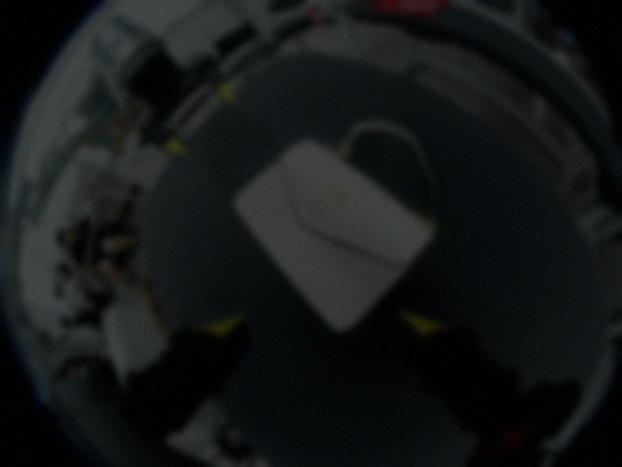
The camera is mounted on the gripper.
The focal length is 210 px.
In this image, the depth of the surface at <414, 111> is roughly 0.263 m.
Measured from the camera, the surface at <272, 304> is 0.258 m away.
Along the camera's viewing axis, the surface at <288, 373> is 0.230 m out.
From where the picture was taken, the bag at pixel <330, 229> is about 0.195 m away.
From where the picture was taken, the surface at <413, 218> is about 0.182 m away.
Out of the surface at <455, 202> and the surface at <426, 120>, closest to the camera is the surface at <455, 202>.
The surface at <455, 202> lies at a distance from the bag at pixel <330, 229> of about 0.167 m.
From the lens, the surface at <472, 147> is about 0.224 m away.
